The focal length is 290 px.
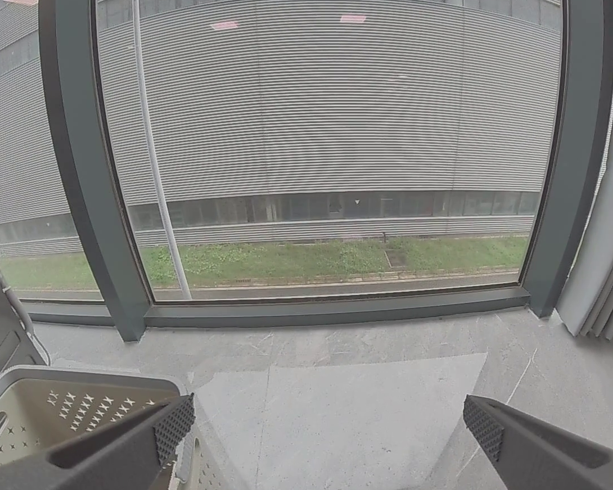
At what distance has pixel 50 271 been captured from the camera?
0.942 meters

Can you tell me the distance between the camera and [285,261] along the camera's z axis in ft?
3.103

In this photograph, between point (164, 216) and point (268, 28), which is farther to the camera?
point (164, 216)

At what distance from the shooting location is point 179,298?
3.306 feet

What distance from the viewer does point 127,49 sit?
2.136 ft

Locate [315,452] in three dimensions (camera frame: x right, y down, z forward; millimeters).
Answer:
(15, 454, 559)

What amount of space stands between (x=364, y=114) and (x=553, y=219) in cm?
72.5

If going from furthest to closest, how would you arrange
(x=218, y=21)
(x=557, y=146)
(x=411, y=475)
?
(x=557, y=146)
(x=218, y=21)
(x=411, y=475)

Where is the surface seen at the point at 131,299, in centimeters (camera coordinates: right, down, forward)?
(-57.6, 17.7, 87.9)

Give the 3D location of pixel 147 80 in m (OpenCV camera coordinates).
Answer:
(-0.443, -0.454, 0.695)

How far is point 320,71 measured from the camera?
27.51 inches

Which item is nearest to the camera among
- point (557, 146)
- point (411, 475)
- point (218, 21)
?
point (411, 475)

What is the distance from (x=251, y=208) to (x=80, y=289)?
78.2 cm

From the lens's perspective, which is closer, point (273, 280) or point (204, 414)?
point (204, 414)

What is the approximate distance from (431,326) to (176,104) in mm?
1027

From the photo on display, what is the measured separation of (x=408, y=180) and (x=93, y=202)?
2.968ft

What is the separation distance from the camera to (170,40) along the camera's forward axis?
0.650 metres

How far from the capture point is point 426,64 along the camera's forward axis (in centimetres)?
68.3

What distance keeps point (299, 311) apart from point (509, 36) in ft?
3.538

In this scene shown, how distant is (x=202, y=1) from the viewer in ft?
1.997

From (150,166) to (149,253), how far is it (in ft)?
0.978

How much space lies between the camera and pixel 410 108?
73.8 cm

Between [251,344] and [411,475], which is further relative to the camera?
[251,344]
